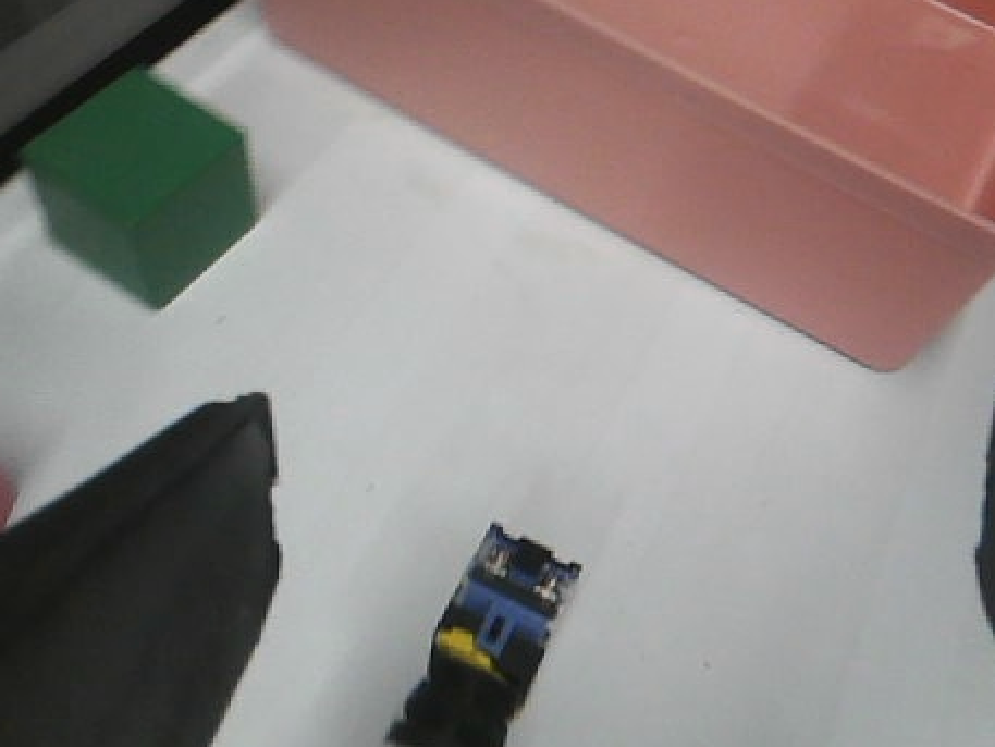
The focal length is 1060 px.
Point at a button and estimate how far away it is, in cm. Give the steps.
Position in the image: (488, 650)
Endpoints: (430, 654), (525, 698)
Size in pixels = sqrt((525 - 430)**2 + (698 - 654)**2) = 105 px
Real size ~ 2.8 cm
Distance from the camera = focal length * real size / size in pixels = 1060 * 2.8 / 105 = 28.3 cm
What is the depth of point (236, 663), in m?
0.093
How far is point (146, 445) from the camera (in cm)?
8.6
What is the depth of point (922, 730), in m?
0.321
